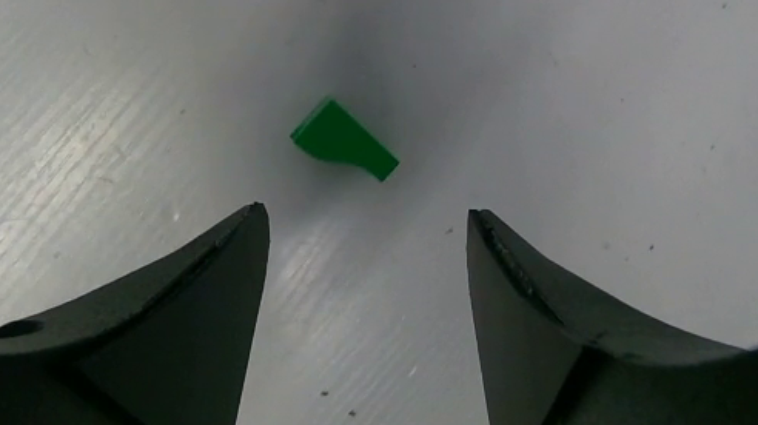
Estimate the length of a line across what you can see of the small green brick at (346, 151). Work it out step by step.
Physical size ≈ 3.2 cm
Opposite edges: (308, 116), (380, 181)
Size in pixels = √((380 - 308)² + (181 - 116)²) = 97 px
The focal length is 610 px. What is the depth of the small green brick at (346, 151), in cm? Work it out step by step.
Depth = focal length · physical size / size in pixels = 610 · 3.2 / 97 = 20.1 cm
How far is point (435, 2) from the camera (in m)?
0.213
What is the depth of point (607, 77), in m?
0.234
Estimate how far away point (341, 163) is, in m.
0.213
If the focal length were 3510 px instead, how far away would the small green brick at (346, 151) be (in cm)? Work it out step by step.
Depth = focal length · physical size / size in pixels = 3510 · 3.2 / 97 = 115.8 cm
